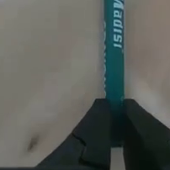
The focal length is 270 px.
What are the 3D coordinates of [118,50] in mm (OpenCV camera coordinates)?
(11, -12, 93)

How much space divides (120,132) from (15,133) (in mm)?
36

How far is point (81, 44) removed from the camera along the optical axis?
3.73 inches

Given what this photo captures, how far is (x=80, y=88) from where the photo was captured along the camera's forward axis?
0.315ft

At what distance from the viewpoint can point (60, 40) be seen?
0.094 metres

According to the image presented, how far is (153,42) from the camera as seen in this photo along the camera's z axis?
9.6 centimetres

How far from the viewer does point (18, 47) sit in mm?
94

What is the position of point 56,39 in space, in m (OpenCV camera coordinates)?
(-0.010, -0.016, 0.094)

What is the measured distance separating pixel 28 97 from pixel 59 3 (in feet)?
0.112

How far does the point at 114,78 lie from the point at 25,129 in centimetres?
3.6

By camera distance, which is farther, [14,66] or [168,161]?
[14,66]

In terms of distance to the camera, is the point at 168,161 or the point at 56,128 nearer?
the point at 168,161

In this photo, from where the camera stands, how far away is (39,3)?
9.3cm

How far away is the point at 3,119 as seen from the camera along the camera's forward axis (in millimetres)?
96

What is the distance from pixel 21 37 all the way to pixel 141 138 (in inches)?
2.04

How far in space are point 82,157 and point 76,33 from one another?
0.152 feet

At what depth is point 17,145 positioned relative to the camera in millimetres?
97

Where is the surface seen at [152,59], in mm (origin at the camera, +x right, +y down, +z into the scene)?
(24, -9, 96)

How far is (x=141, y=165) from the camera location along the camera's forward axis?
70 millimetres
